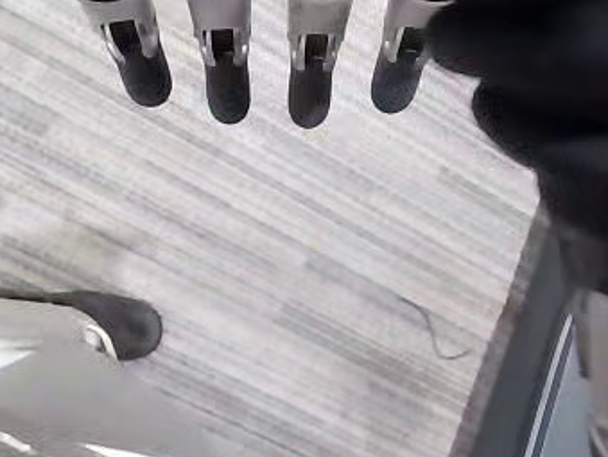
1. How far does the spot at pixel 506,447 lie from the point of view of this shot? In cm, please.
~57.3 centimetres
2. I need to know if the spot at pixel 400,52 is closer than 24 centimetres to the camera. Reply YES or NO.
YES
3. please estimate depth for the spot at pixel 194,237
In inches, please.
~22.7 inches
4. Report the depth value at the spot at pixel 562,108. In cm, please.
~6.2 centimetres
